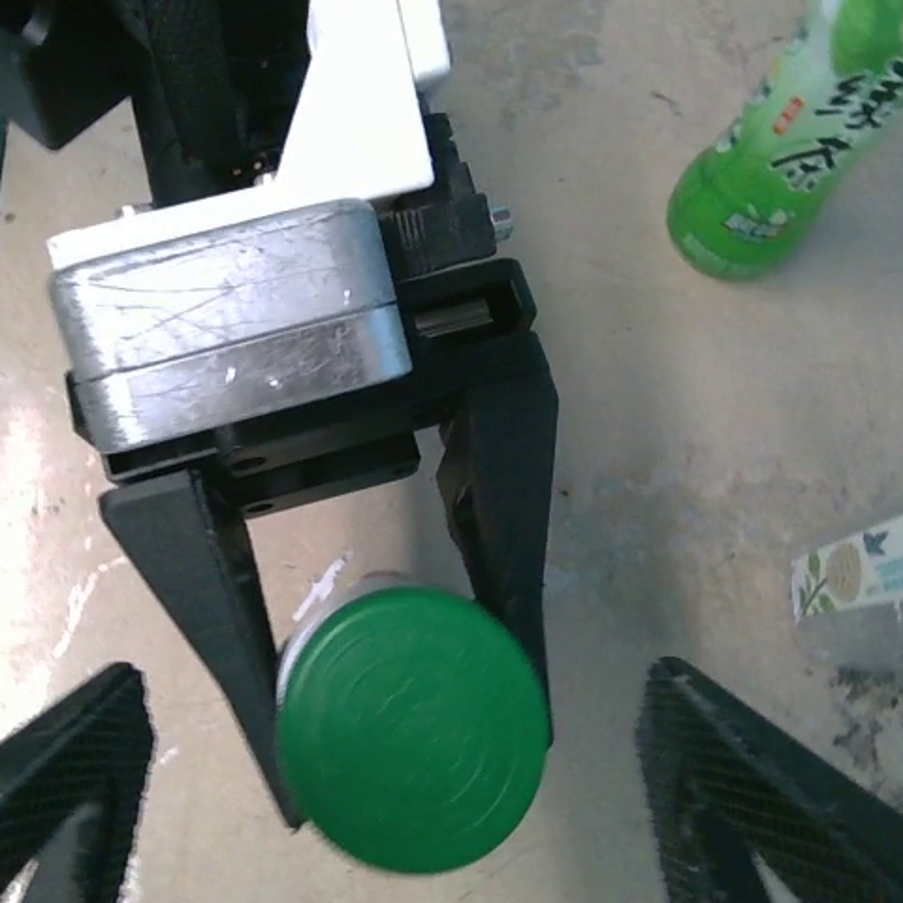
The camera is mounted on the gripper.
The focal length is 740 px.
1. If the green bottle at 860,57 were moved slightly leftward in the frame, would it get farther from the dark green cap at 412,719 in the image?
no
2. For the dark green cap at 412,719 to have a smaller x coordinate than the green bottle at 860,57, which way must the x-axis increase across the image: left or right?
right
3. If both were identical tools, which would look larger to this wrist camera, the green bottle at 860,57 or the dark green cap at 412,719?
the dark green cap
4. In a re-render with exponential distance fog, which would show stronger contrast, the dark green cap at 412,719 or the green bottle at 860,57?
the dark green cap
